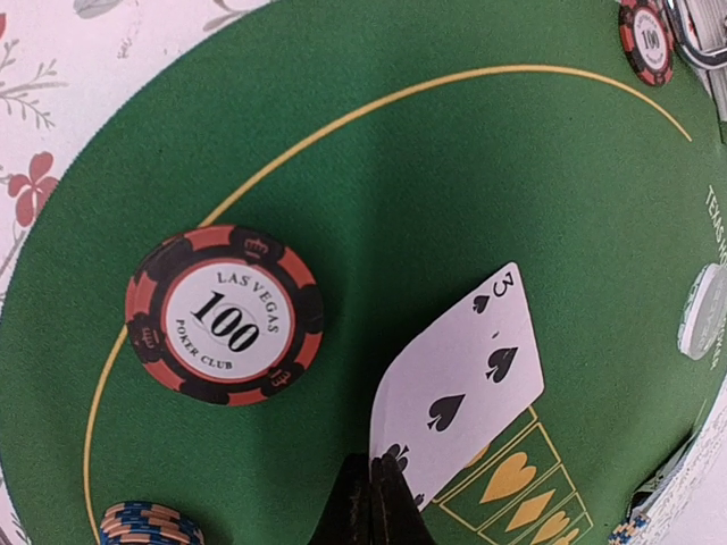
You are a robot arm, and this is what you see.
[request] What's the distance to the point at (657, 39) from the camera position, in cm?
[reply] 11.0 centimeters.
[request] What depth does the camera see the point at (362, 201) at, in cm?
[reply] 9.7 centimeters, roughly.
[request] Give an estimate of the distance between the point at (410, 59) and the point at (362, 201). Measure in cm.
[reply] It comes to 4.0 centimeters.
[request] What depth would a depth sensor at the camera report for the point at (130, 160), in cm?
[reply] Roughly 7.7 centimeters from the viewpoint.
